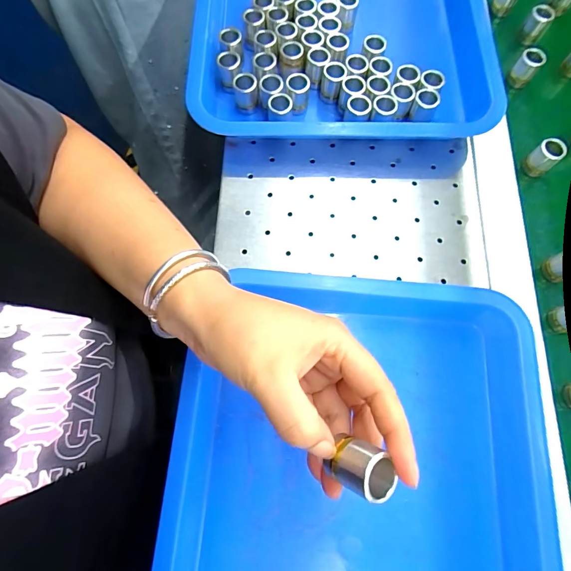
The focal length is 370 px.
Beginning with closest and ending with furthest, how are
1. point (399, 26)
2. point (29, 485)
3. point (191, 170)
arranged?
point (29, 485), point (399, 26), point (191, 170)

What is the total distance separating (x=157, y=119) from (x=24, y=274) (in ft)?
1.494

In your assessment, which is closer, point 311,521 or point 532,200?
point 311,521

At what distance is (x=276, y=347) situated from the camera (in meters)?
0.185

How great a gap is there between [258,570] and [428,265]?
0.267 meters

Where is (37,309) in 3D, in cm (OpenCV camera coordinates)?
(-13.1, 1.3, 19.4)

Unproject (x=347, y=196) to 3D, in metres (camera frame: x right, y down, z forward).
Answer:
(0.058, -0.084, 0.348)

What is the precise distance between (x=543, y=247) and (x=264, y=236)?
10.23 inches

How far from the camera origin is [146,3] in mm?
430

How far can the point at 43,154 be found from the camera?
252mm

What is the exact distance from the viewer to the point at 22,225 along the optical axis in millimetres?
200

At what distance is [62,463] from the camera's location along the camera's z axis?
20.0cm

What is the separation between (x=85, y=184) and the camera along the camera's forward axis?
26.0 centimetres

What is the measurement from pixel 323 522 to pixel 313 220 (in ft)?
0.792

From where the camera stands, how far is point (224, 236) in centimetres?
33.6

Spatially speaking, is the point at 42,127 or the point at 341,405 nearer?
the point at 341,405

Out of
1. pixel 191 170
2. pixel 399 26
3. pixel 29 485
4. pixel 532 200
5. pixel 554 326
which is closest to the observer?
pixel 29 485

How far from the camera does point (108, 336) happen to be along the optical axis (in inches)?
9.47

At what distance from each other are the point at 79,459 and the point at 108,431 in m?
0.033

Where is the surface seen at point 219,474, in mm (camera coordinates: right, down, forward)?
(-46, 133, 257)

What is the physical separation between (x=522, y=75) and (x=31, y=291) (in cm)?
48.6

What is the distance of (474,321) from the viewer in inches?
11.39

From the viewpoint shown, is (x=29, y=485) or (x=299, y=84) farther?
(x=299, y=84)
